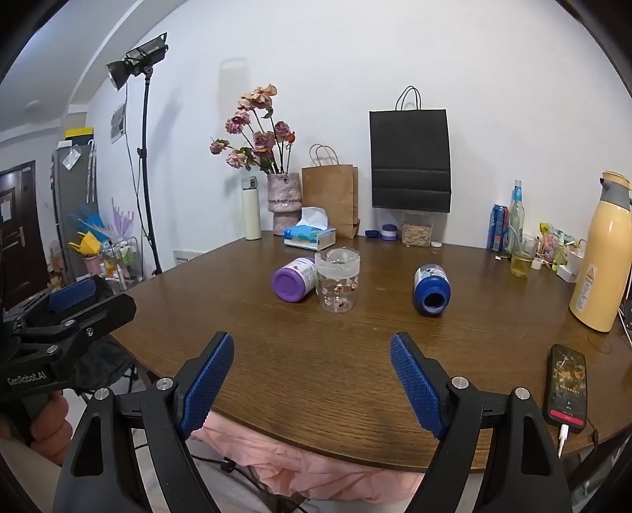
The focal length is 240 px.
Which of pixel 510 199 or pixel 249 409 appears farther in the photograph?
pixel 510 199

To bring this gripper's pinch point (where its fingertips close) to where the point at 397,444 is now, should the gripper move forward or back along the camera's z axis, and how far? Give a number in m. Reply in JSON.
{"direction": "forward", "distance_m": 0.035}

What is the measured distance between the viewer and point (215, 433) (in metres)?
0.271

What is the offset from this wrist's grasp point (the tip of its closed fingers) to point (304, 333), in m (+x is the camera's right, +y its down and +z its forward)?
(-0.012, 0.058, 0.213)

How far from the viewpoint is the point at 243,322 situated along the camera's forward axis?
0.369 m

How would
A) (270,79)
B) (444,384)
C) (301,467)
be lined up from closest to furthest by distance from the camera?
(444,384) → (301,467) → (270,79)

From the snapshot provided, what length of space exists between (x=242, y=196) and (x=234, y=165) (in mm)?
119

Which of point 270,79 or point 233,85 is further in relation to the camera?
point 233,85

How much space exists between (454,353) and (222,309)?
0.379m

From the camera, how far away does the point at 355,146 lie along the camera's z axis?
2.608 ft

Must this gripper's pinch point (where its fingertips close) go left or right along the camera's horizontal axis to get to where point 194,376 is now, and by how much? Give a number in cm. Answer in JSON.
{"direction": "left", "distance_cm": 4.5}

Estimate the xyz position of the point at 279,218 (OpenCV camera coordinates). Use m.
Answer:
(-0.127, -0.186, 0.907)

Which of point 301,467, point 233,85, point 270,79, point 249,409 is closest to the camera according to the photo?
point 249,409

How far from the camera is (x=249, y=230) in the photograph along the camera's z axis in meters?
0.875

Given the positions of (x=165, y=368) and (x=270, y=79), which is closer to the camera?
(x=165, y=368)

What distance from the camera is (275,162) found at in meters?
0.827

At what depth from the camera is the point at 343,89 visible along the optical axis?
0.721 meters

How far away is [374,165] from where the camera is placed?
2.291 ft

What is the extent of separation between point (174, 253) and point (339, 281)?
1419 millimetres

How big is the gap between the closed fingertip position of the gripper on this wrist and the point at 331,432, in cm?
12.9

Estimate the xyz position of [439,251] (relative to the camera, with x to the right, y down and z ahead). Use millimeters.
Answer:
(395, -49, 683)

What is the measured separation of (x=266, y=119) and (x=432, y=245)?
2.688 ft

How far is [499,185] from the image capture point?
62.9cm

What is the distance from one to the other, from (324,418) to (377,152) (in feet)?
2.364

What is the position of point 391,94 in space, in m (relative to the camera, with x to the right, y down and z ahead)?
(0.279, -0.614, 0.664)

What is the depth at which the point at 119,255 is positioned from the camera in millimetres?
1397

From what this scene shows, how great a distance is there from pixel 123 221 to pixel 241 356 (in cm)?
209.3
